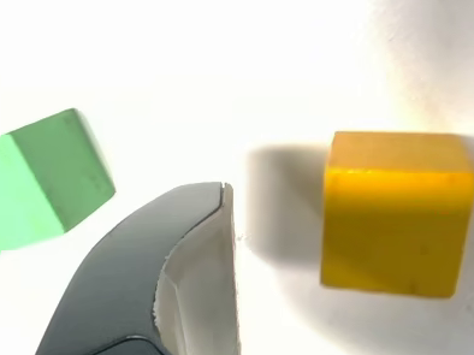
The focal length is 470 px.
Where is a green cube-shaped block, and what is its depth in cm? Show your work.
Position in the image: (30, 183)
Edges: (6, 133), (55, 235)
Apparent size = √((55 - 6)² + (235 - 133)²) = 113 px
Actual size ≈ 3.9 cm
Depth = focal length · actual size / apparent size = 470 · 3.9 / 113 = 16.2 cm
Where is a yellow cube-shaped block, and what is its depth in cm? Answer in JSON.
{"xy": [398, 189], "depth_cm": 13.1}
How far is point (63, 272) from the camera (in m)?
0.23
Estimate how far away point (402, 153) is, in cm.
14.3
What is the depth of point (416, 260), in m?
0.14
